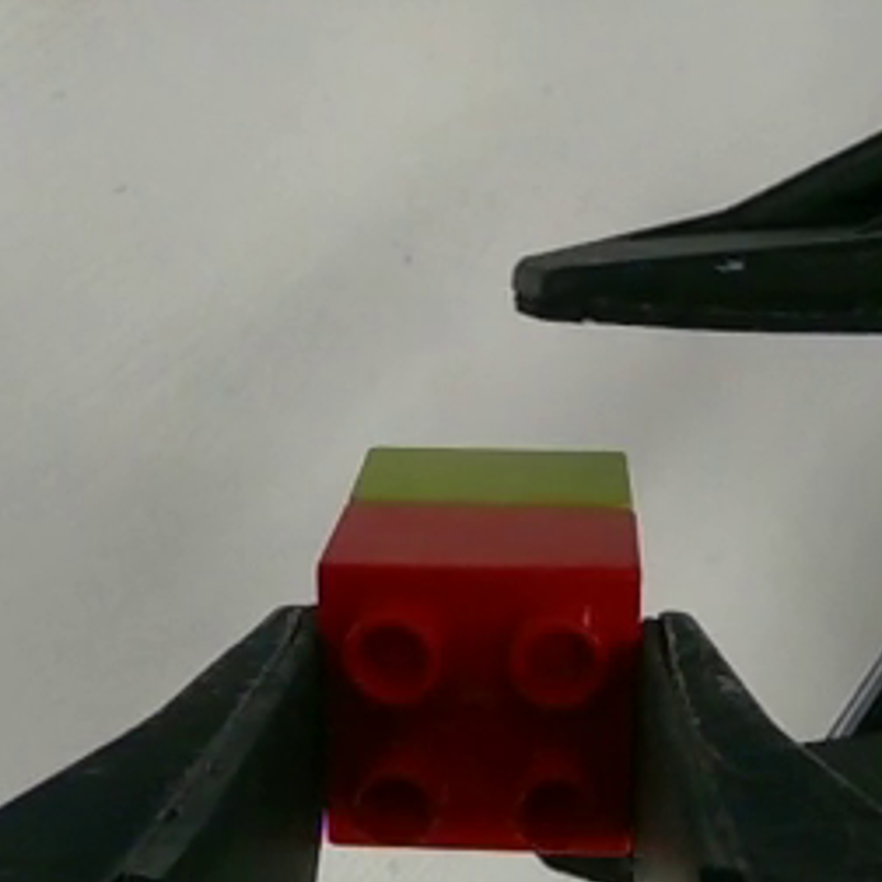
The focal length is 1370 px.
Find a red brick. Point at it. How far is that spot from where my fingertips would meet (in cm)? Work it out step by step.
Where the fingertips would meet: pixel (467, 643), depth ≈ 14.9 cm
Red brick: pixel (481, 677), depth ≈ 13.3 cm
Forward = object depth − fingertip depth = 13.3 − 14.9 = -1.6 cm
Right of the fingertips ≈ 0.2 cm
Down from the fingertips ≈ 0.2 cm
Straight-line distance = √(forward² + right² + down²) = √((-1.6)² + 0.2² + 0.2²) = 1.6 cm
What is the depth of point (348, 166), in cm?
37.7
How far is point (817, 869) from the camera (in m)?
0.08
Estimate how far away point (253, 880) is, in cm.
10.7
